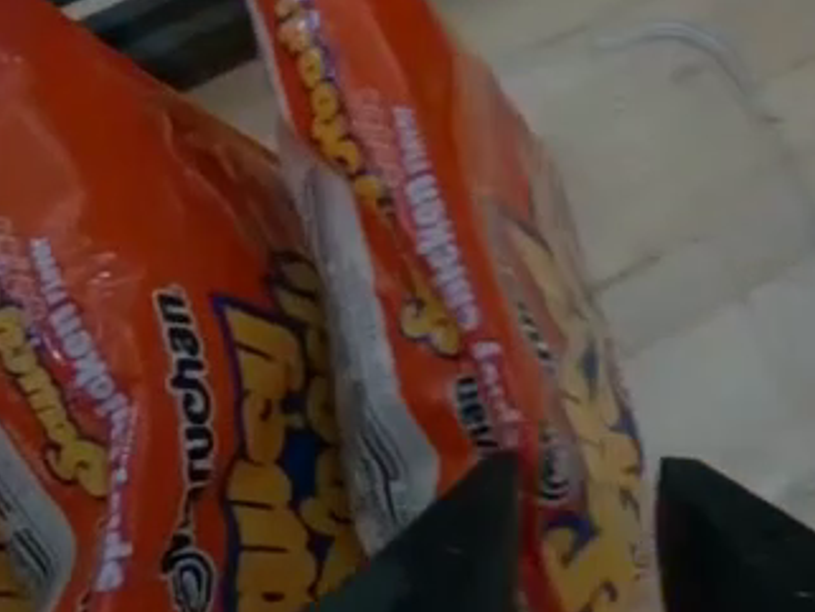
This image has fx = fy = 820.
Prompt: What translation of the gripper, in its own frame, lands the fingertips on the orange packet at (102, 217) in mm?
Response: 69 mm to the left; 35 mm up; 17 mm forward.

